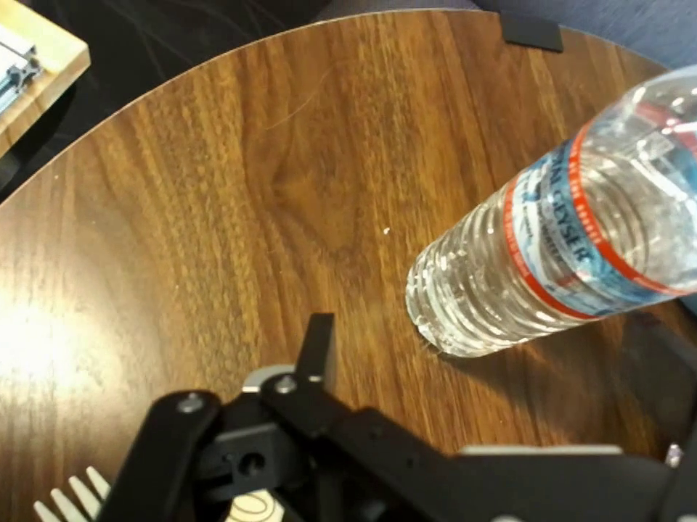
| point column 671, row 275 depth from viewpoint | 14.8cm. |
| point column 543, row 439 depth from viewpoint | 27.3cm. |
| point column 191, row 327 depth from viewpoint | 23.9cm. |
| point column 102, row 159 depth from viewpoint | 24.8cm. |
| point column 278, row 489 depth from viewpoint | 11.6cm. |
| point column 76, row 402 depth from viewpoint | 21.8cm. |
